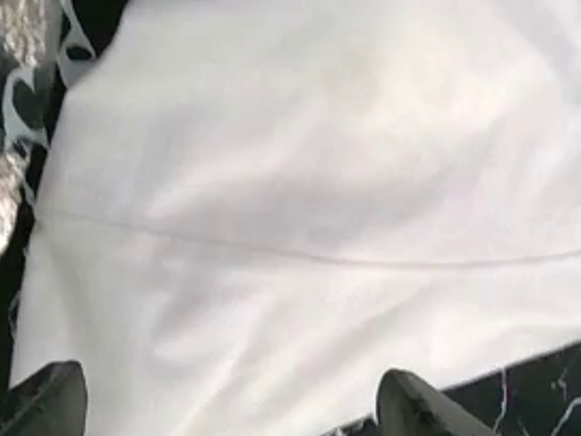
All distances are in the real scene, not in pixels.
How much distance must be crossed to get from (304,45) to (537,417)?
0.228 metres

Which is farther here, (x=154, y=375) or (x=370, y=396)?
(x=370, y=396)

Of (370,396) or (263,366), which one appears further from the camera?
(370,396)

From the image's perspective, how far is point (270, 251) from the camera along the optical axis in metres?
0.244

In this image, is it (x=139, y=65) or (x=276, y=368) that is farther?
(x=276, y=368)

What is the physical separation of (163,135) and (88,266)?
0.135 ft

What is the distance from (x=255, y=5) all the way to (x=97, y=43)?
48mm

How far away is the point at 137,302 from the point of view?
0.229m

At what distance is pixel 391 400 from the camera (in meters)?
0.141

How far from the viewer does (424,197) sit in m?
0.260

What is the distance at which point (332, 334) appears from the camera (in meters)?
0.256

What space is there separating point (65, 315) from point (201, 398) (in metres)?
0.047

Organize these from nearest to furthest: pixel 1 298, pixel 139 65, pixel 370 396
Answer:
pixel 139 65 → pixel 1 298 → pixel 370 396

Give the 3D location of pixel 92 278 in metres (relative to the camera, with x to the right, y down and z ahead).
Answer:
(-0.054, 0.017, 0.225)

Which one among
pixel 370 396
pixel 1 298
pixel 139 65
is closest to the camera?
pixel 139 65

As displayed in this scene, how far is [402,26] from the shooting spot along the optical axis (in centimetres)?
23.1

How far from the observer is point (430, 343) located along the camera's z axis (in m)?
0.272

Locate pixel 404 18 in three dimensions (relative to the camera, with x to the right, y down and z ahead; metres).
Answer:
(0.030, -0.053, 0.230)

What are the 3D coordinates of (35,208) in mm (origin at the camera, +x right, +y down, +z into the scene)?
(-70, -3, 225)

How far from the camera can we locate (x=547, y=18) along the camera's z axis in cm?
25.6

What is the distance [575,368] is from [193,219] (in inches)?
8.58

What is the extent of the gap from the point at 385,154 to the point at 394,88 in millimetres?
21

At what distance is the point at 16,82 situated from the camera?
0.723ft
